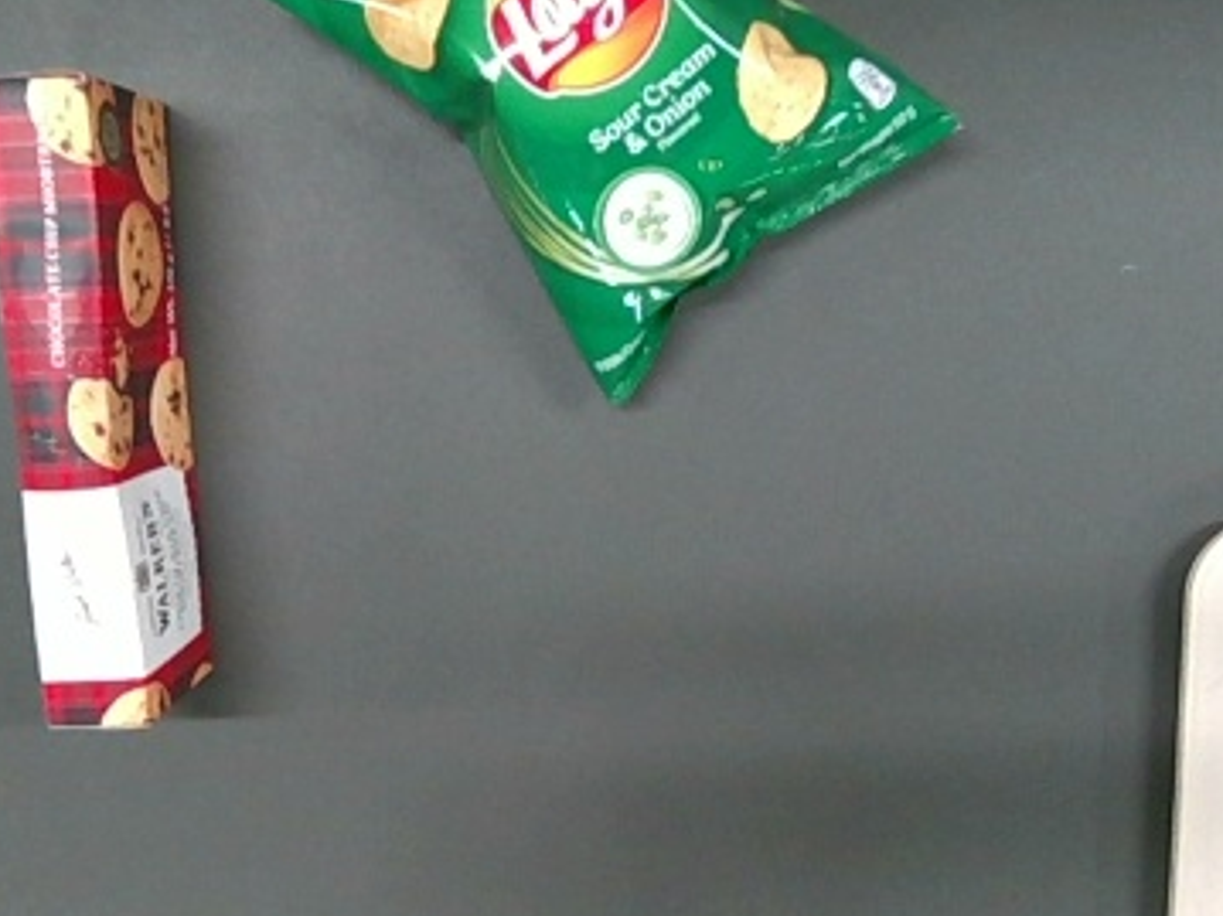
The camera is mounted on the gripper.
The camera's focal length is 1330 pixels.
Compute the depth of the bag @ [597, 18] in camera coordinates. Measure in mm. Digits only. 448
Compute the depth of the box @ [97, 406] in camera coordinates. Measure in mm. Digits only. 470
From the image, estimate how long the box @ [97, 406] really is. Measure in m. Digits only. 0.23
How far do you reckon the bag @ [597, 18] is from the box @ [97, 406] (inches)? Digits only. 9
